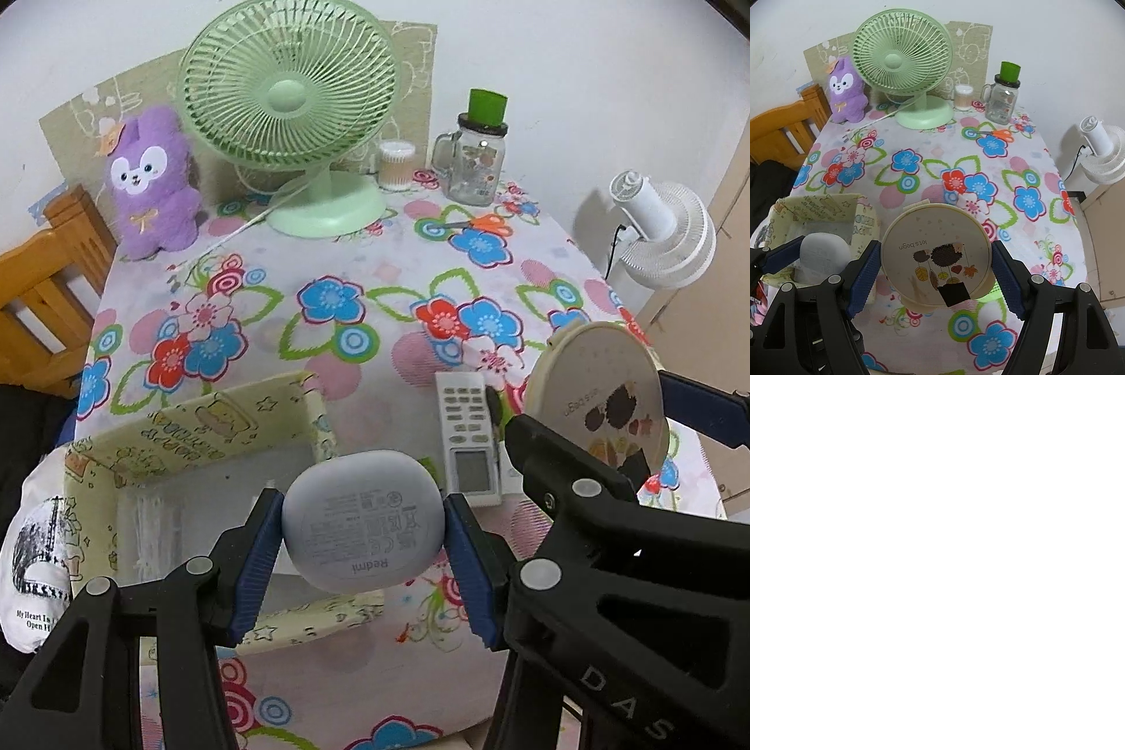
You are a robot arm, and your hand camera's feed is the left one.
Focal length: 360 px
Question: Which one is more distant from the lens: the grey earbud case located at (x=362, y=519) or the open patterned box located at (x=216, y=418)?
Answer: Farther: the open patterned box

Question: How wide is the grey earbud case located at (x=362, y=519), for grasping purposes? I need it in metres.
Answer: roughly 0.051 m

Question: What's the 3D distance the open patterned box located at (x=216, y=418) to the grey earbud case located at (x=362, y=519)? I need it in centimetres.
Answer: roughly 15.9 cm

